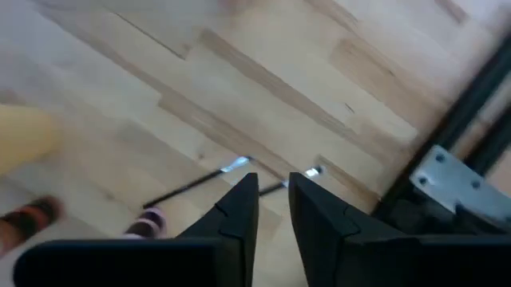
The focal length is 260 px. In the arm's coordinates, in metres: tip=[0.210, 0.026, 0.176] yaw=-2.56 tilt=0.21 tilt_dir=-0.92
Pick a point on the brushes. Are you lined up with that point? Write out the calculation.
Brushes: pixel (200, 182)
Going straight down, the gripper lands at: (266, 133)
Gap right in the picture ≈ -0.076 m
Gap up in the picture ≈ -0.056 m
Picture right, in the arm's axes = (cos(yaw), sin(yaw)) = (cos(-2.56), sin(-2.56)) = (-0.836, -0.549)
Picture up, in the arm's axes = (-sin(yaw), cos(yaw)) = (0.549, -0.836)
Move = gap right × picture right + gap up × picture up = -0.076 × (-0.836, -0.549) + (-0.056) × (0.549, -0.836) = (0.033, 0.089) m
New position = tip + move = (0.210, 0.026) + (0.033, 0.089) = (0.243, 0.115) m
Length of the move = √(0.033² + 0.089²) = 0.095 m
Lined up (within 0.02 m)? 0.095 ≥ 0.02, so no
